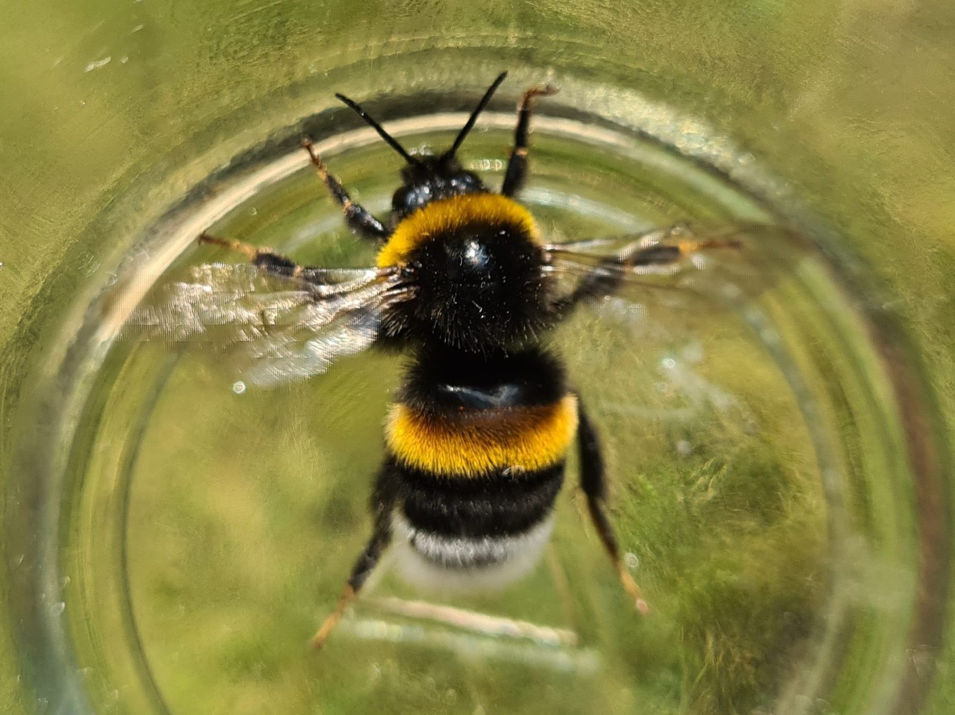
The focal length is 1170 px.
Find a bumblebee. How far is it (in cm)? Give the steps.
Pixel: (456, 354)
Edge pixels: (337, 97), (643, 612)
Size in pixels = √((643 − 337)² + (612 − 97)²) = 599 px
True size ≈ 2.5 cm
Distance from the camera = focal length × true size / size in pixels = 1170 × 2.5 / 599 = 4.9 cm
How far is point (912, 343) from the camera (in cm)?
6.8
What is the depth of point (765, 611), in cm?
6.8
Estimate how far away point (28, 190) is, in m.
0.060
